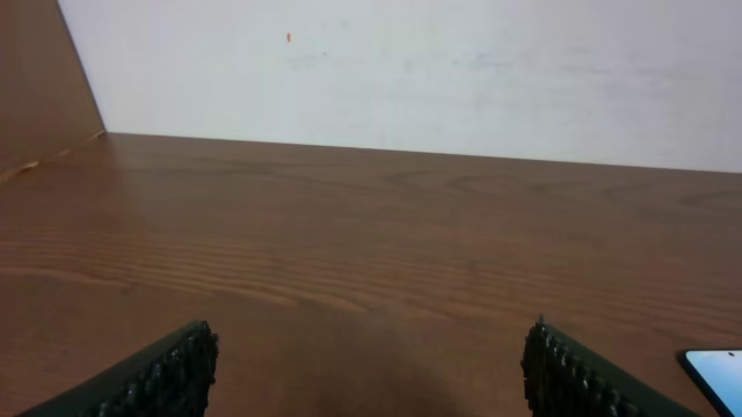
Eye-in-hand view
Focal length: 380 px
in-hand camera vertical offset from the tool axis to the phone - Down 151 millimeters
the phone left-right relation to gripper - Right
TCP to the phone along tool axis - 124 millimeters
